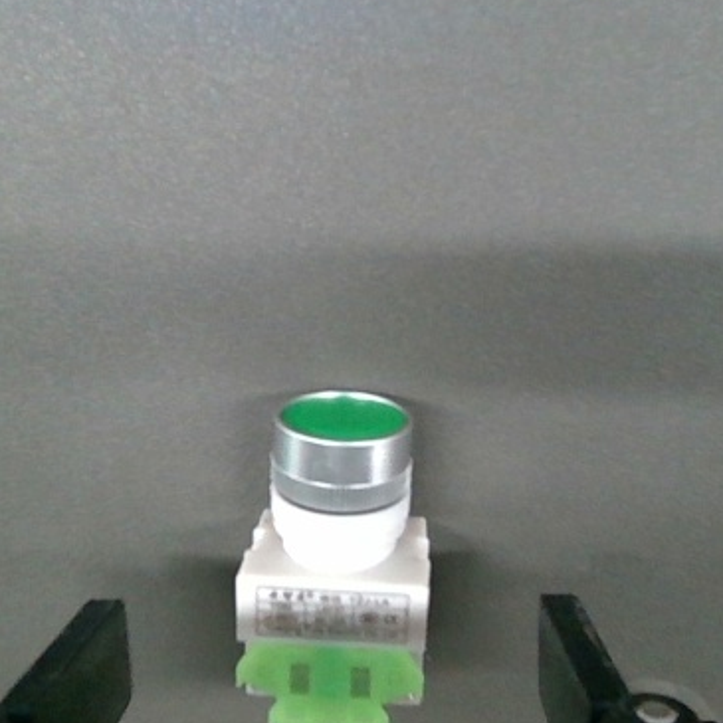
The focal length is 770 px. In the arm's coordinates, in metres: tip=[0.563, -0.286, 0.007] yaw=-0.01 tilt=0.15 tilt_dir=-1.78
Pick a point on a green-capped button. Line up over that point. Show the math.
Green-capped button: pixel (331, 565)
Spot straight below the gripper: (336, 653)
Error right in the image ≈ 0.002 m
Error up in the image ≈ 0.026 m
Image right, in the arm's axes = (cos(yaw), sin(yaw)) = (cos(-0.01), sin(-0.01)) = (1.000, -0.010)
Image up, in the arm's axes = (-sin(yaw), cos(yaw)) = (0.010, 1.000)
Move = error right * image right + error up * image up = 0.002 * (1.000, -0.010) + 0.026 * (0.010, 1.000) = (0.002, 0.026) m
New position = tip + move = (0.563, -0.286) + (0.002, 0.026) = (0.565, -0.260) m
Length of the move = sqrt(0.002^2 + 0.026^2) = 0.026 m
Lined up already (within 0.02 m)? 0.026 >= 0.02, so no
